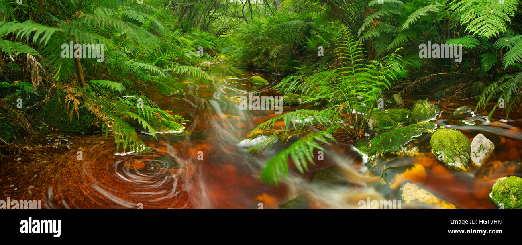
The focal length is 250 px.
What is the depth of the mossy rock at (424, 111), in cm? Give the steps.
Endpoints: (411, 113), (436, 113)
Real size: about 31.6 cm
Apparent size = 436 - 411 = 25 px
Depth = focal length * real size / apparent size = 250 * 31.6 / 25 = 316.0 cm
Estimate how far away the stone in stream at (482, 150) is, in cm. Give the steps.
Endpoints: (489, 139), (472, 161)
Real size: about 25.2 cm
Apparent size = sqrt((489 - 472)^2 + (161 - 139)^2) = 28 px
Depth = focal length * real size / apparent size = 250 * 25.2 / 28 = 225.0 cm
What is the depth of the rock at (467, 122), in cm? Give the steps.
Endpoints: (455, 122), (477, 123)
Real size: about 24.8 cm
Apparent size = sqrt((477 - 455)^2 + (123 - 122)^2) = 22 px
Depth = focal length * real size / apparent size = 250 * 24.8 / 22 = 281.8 cm
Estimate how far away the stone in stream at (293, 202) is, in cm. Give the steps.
Endpoints: (278, 207), (309, 206)
Real size: about 24.0 cm
Apparent size = sqrt((309 - 278)^2 + (207 - 206)^2) = 31 px
Depth = focal length * real size / apparent size = 250 * 24.0 / 31 = 193.5 cm
